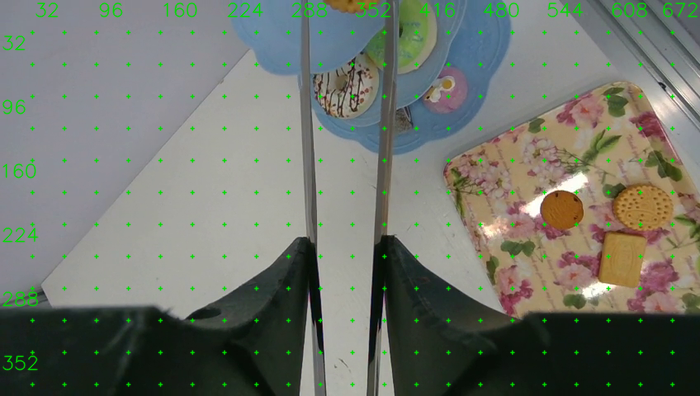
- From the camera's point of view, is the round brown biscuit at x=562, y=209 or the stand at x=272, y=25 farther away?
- the round brown biscuit
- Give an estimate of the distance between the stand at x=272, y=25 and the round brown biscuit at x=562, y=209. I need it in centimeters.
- ~34.8 cm
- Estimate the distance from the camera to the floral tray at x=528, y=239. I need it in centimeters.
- ~41.2 cm
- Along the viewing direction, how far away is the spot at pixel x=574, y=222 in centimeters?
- ~38.7 cm
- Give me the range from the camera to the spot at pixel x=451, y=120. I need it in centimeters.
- ~42.4 cm
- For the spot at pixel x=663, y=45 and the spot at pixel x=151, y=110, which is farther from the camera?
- the spot at pixel x=151, y=110
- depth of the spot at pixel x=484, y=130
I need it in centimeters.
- ~42.0 cm
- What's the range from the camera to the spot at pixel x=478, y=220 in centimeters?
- ~43.2 cm
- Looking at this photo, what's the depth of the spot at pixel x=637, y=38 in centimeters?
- ~36.3 cm
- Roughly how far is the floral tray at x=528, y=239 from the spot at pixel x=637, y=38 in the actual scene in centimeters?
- ~23.5 cm
